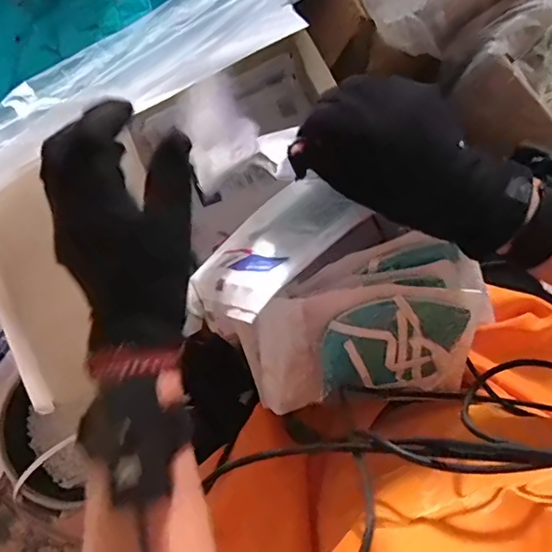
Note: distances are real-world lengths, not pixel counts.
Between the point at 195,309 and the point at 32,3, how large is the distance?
393mm

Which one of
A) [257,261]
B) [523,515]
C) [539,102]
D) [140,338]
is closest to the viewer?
[523,515]

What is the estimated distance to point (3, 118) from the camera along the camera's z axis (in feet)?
1.475

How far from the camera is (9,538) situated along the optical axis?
0.939 m

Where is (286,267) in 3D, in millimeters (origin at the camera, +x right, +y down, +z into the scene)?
(7, -6, 343)

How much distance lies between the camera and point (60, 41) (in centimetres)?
51.7

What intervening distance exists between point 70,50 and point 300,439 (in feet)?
1.499

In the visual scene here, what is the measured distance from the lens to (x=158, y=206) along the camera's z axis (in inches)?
12.50

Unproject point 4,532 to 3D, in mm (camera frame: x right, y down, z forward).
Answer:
(-522, 493, 939)

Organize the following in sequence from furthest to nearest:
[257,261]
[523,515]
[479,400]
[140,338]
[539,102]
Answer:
1. [539,102]
2. [479,400]
3. [257,261]
4. [140,338]
5. [523,515]

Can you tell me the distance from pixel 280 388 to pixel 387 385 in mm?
94

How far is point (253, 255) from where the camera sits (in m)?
0.397

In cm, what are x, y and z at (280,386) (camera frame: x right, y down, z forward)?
(0.4, 9.8, 43.2)

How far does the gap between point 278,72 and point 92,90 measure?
21.2cm

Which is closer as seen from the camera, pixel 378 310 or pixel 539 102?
pixel 378 310

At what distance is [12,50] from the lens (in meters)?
0.532

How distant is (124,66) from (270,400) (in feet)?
1.074

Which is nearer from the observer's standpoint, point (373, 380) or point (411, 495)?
point (411, 495)

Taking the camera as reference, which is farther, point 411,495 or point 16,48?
point 16,48

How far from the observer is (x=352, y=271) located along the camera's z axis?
0.402 metres

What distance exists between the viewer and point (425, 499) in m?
0.320

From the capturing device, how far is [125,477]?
25.3 cm

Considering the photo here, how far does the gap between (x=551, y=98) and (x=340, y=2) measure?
0.860 ft
